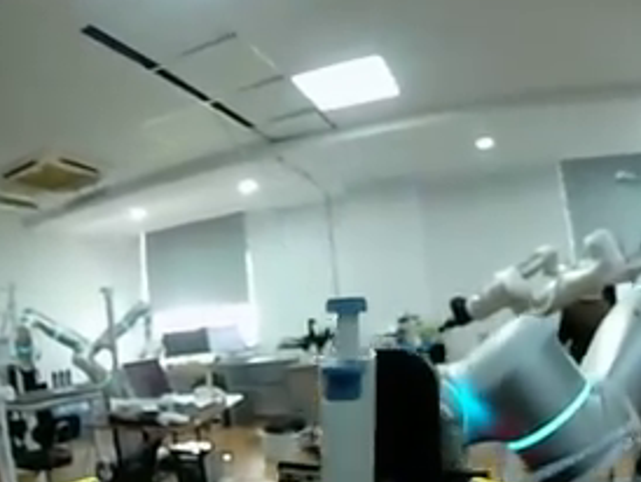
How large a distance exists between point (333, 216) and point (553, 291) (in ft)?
13.511

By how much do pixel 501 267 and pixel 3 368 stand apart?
5235 millimetres

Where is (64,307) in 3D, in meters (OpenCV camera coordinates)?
(-3.018, 0.730, 5.280)

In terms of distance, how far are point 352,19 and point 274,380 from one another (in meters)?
4.058

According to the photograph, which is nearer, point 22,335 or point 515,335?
point 515,335

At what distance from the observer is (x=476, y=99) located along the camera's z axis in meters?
3.631

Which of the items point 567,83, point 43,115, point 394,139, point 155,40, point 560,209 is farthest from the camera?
point 560,209

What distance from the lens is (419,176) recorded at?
5.278 meters

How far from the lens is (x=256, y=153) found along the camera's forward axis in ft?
13.707

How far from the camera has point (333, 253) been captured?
554.8 centimetres

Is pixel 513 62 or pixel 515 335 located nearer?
pixel 515 335

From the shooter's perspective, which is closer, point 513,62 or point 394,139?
point 513,62

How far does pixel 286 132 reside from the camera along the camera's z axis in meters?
4.000

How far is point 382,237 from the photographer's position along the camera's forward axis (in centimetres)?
537.8

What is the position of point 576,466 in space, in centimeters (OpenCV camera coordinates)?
(23.5, 19.3, 37.0)

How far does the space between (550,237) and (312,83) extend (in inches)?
124.34

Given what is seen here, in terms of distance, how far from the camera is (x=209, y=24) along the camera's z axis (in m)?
2.368

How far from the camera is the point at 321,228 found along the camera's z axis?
563.4 centimetres

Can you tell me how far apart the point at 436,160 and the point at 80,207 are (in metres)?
3.613

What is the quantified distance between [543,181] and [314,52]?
3.253 m

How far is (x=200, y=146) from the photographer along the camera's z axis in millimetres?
4059

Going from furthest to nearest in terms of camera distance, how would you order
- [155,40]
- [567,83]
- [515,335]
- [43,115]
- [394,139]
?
[394,139] → [567,83] → [43,115] → [155,40] → [515,335]

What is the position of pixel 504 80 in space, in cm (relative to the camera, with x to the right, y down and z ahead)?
(134.0, -119.2, 333.1)
